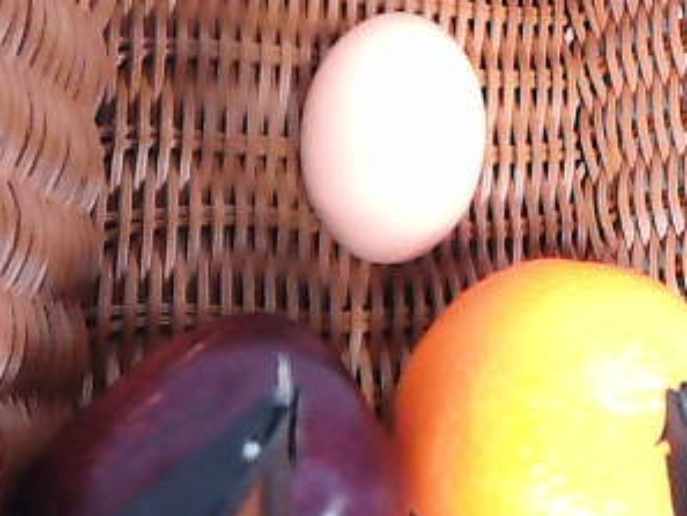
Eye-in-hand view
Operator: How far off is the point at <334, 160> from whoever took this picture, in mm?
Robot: 239 mm
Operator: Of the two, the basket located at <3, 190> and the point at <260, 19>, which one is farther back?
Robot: the point at <260, 19>
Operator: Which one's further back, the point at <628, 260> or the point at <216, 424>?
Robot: the point at <628, 260>
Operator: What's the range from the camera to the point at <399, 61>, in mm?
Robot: 240 mm
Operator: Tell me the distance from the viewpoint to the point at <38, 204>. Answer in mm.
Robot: 216 mm
